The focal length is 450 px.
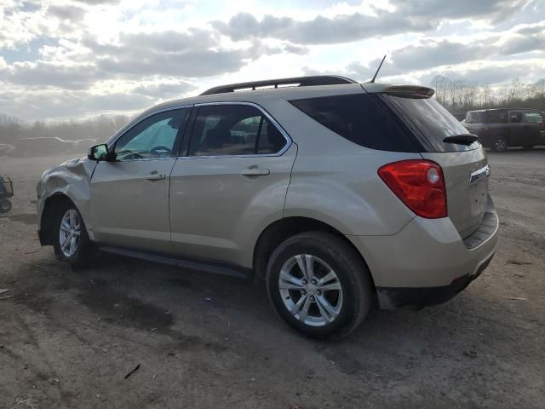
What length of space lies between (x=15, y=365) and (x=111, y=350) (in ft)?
2.04

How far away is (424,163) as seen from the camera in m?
2.85

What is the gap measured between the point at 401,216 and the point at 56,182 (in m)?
4.04

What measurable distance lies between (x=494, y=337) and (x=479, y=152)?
4.56 ft

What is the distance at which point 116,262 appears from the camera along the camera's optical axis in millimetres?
5453

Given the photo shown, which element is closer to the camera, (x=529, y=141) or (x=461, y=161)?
(x=461, y=161)

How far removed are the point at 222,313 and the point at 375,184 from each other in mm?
1831

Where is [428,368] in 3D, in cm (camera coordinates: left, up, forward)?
(-102, -107, 292)

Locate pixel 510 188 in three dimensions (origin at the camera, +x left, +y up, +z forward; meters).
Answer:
(-4.89, 0.32, 9.23)

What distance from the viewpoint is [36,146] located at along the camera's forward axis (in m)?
33.6

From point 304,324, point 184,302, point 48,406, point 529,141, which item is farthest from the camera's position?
point 529,141

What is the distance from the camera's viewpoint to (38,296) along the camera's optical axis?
4402mm

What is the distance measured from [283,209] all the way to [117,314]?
6.08ft

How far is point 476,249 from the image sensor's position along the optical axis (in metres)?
3.04

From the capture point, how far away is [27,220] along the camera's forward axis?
831 cm

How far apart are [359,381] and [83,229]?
3438 millimetres

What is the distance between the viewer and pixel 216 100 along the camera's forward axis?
12.8 feet

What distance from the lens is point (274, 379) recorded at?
2857mm

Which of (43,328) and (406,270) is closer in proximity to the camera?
(406,270)

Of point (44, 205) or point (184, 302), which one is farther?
point (44, 205)

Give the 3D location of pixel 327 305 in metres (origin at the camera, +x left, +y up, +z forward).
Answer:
(-0.39, -0.72, 3.21)

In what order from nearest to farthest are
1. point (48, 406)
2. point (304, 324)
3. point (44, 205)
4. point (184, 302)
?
1. point (48, 406)
2. point (304, 324)
3. point (184, 302)
4. point (44, 205)

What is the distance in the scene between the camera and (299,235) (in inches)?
128
